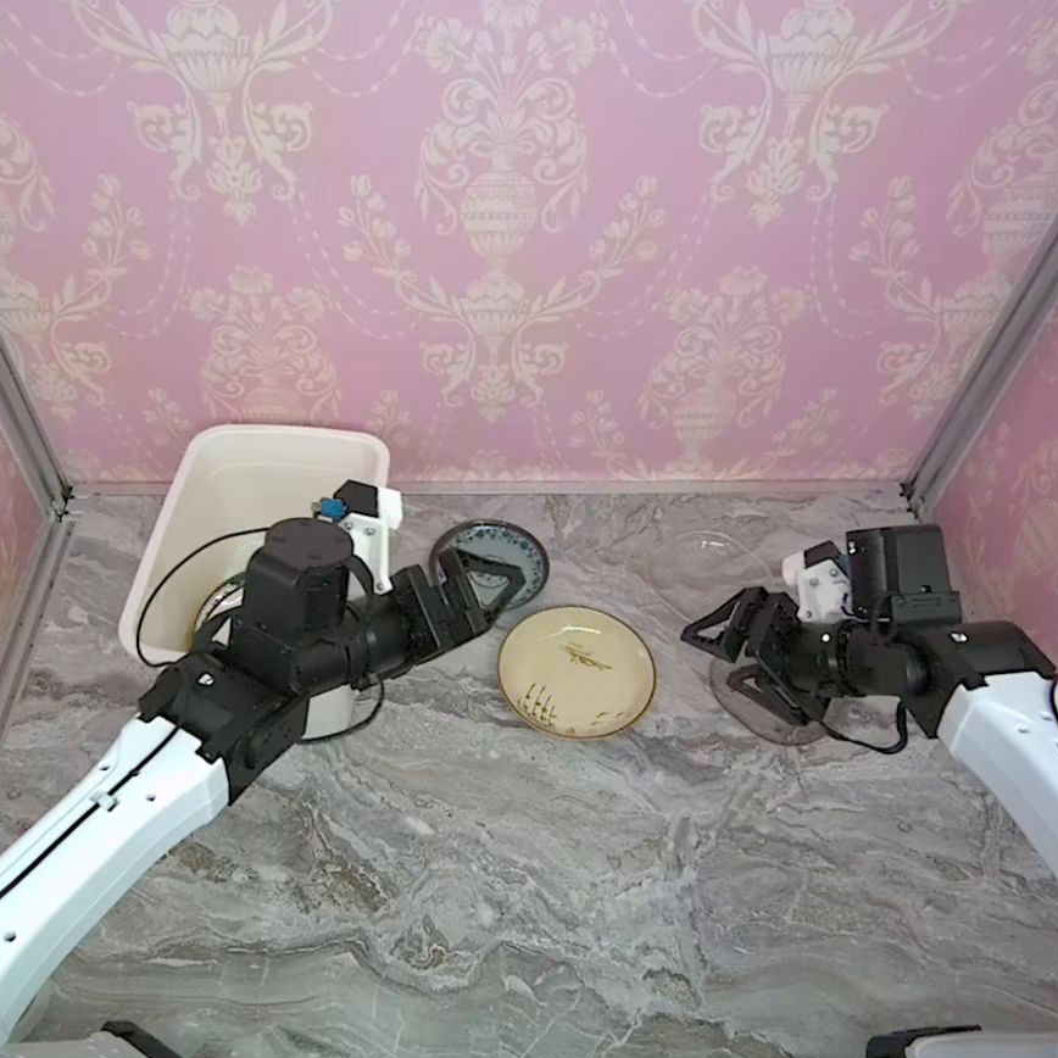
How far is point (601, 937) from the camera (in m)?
0.859
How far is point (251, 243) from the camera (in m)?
0.991
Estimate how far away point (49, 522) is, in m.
1.272
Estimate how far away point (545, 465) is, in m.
1.250
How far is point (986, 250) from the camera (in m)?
0.998
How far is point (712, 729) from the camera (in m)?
1.002
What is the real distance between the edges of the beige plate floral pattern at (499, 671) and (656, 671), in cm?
17.6
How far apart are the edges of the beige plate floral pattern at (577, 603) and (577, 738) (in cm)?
16.1
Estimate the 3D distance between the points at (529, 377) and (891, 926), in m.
0.716
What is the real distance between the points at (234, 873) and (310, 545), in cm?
47.4
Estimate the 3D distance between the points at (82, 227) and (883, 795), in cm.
105.1
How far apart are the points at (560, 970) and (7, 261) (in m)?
0.946
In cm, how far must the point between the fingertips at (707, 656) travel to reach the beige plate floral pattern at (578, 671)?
23.5
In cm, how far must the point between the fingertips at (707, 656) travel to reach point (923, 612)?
22.0
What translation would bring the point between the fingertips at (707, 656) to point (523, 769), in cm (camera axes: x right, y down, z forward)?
-15.6, 13.5, 14.4
